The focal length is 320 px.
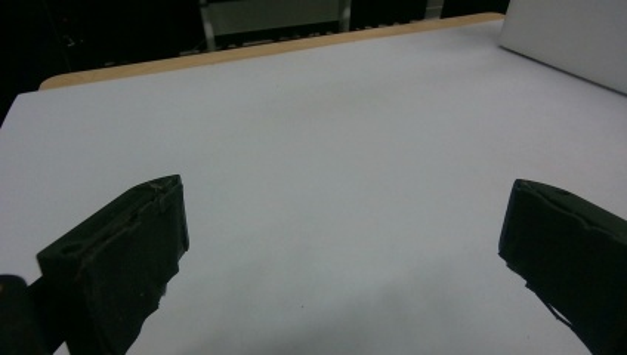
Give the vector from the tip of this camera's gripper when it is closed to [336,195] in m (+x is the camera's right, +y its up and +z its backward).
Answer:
(0.006, -0.005, -0.110)

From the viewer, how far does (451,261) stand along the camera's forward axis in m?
0.184

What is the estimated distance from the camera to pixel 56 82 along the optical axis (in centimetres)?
39.4

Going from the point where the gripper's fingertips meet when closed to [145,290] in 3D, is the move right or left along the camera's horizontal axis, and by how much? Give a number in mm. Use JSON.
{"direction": "left", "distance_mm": 47}

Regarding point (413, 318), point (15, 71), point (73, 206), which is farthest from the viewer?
point (15, 71)

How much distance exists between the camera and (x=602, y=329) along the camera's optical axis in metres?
0.065

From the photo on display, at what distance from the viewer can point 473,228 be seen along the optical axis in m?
0.202

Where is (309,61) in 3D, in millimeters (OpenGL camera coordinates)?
(-5, 146, -401)

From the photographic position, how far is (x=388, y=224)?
0.205 meters

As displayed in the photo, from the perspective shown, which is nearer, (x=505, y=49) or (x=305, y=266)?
(x=305, y=266)

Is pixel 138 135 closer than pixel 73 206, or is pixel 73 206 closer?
pixel 73 206

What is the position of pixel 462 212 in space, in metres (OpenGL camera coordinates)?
(0.098, -0.023, -0.212)

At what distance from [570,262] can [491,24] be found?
1.918ft

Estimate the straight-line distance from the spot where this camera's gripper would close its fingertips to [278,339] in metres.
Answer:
0.082

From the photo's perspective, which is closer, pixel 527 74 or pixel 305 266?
pixel 305 266

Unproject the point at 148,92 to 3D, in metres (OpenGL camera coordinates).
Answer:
(-0.174, 0.090, -0.336)

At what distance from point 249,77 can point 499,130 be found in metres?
0.263

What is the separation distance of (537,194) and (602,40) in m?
0.391

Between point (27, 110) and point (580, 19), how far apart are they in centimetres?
57.7

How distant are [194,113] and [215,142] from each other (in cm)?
5.7

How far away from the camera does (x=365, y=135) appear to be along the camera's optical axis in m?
0.279

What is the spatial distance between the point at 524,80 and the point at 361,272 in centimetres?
33.1

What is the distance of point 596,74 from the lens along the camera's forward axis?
35.2 cm

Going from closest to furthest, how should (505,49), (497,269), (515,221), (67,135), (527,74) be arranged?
(515,221) → (497,269) → (67,135) → (527,74) → (505,49)

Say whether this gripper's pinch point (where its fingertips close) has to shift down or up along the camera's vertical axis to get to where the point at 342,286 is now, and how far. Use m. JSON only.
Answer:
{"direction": "down", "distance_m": 0.050}

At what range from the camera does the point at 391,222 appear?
0.673ft

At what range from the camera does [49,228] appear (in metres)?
0.198
